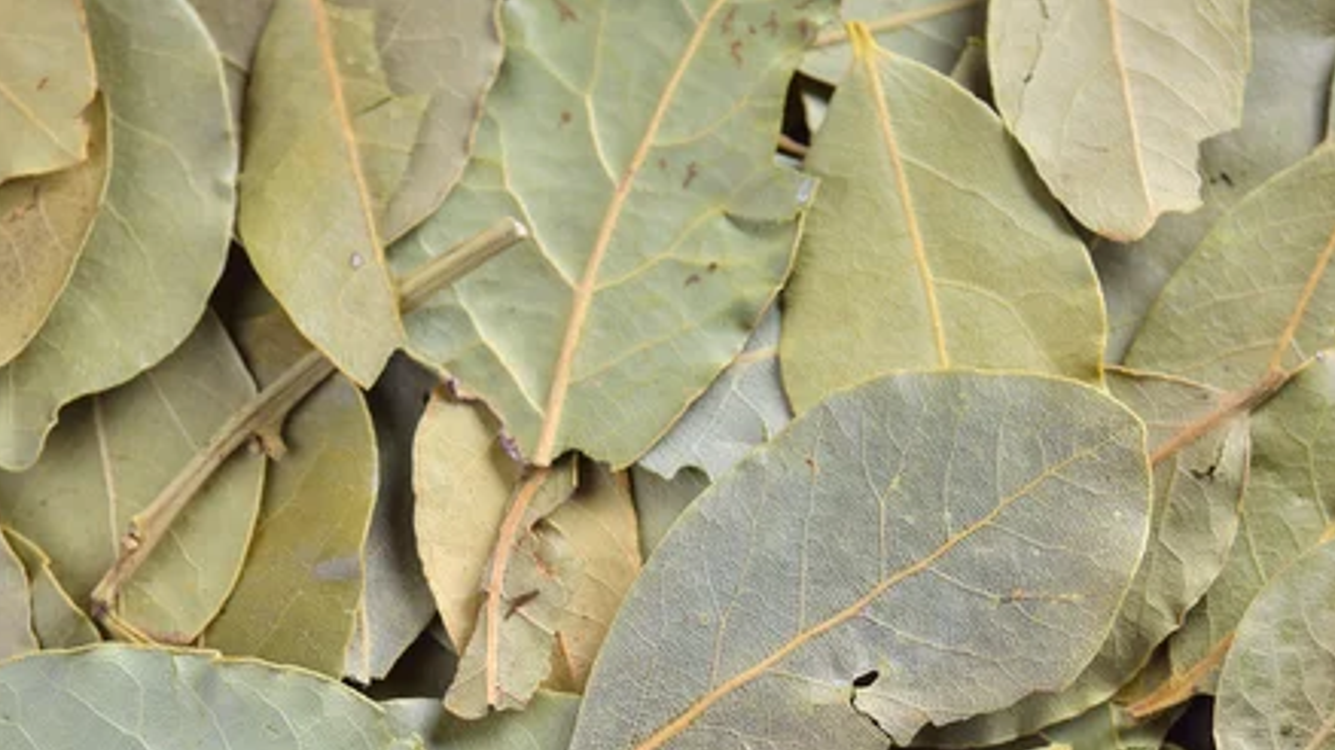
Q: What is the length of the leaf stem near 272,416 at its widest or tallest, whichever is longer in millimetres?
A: 52 millimeters
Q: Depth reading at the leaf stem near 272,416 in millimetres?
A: 244 millimeters
